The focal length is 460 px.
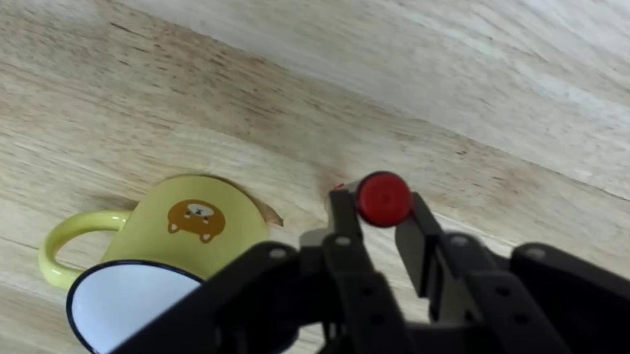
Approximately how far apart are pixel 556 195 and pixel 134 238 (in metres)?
0.23

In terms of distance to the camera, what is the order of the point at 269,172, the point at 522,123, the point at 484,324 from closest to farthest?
the point at 484,324, the point at 522,123, the point at 269,172

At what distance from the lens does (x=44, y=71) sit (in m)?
0.26

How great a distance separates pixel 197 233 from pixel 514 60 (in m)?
0.18

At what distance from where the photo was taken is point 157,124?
270 millimetres

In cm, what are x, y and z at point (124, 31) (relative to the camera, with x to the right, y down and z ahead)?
(-10.2, -7.8, 24.1)

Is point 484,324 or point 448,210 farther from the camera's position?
point 448,210

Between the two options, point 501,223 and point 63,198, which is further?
point 63,198

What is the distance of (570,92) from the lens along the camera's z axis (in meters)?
0.24

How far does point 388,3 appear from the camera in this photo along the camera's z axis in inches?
8.77

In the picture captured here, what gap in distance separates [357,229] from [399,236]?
1.42 inches

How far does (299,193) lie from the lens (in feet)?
0.95

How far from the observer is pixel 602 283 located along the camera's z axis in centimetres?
11.1

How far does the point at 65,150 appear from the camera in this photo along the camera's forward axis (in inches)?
11.26

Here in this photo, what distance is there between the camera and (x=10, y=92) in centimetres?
26.6

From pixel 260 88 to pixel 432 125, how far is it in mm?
97

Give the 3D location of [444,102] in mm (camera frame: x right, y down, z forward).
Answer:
(69, -40, 248)

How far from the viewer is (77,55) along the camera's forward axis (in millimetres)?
250

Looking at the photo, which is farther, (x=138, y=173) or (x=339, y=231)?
(x=138, y=173)

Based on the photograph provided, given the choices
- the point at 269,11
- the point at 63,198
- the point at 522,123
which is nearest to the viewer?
the point at 269,11

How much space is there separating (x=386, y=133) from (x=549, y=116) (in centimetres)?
8.4

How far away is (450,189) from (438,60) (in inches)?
3.16

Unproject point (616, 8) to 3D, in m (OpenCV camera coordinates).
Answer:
(0.138, -0.078, 0.216)
